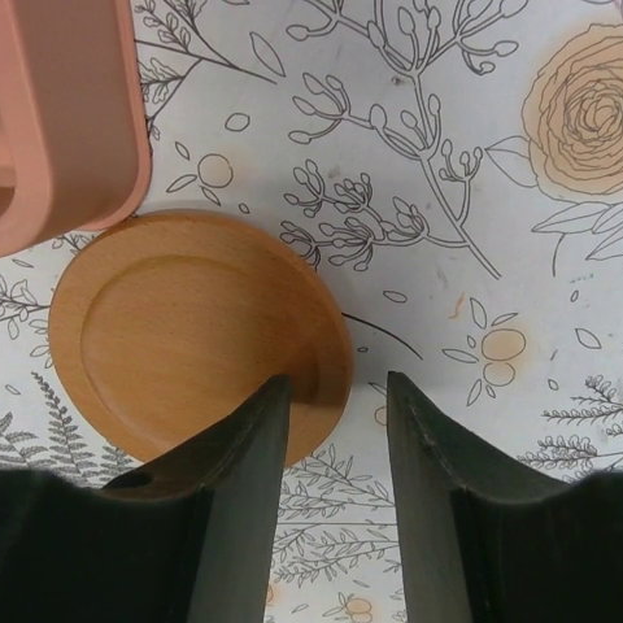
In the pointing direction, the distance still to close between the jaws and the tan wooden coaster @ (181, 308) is 1.4 centimetres.
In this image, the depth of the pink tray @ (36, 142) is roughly 9.3 centimetres.
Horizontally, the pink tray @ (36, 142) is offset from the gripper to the left.
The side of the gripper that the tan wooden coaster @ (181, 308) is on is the left.
